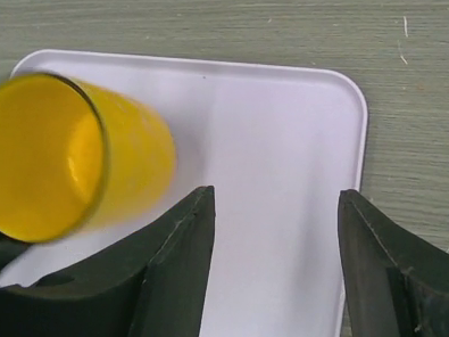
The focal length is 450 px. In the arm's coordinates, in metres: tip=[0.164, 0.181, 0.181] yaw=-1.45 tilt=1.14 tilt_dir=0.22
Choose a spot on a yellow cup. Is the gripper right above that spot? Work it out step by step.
Yellow cup: pixel (66, 156)
Going straight down, the gripper lands at: (334, 231)
Error right in the picture ≈ -0.161 m
Error up in the picture ≈ 0.045 m
Picture right, in the arm's axes = (cos(yaw), sin(yaw)) = (cos(-1.45), sin(-1.45)) = (0.121, -0.993)
Picture up, in the arm's axes = (-sin(yaw), cos(yaw)) = (0.993, 0.121)
Move = error right * picture right + error up * picture up = -0.161 * (0.121, -0.993) + 0.045 * (0.993, 0.121) = (0.025, 0.165) m
Target = tip + move = (0.164, 0.181) + (0.025, 0.165) = (0.189, 0.346) m
Length of the move = sqrt(0.025^2 + 0.165^2) = 0.167 m
Lined up (within 0.02 m)? 0.167 >= 0.02, so no
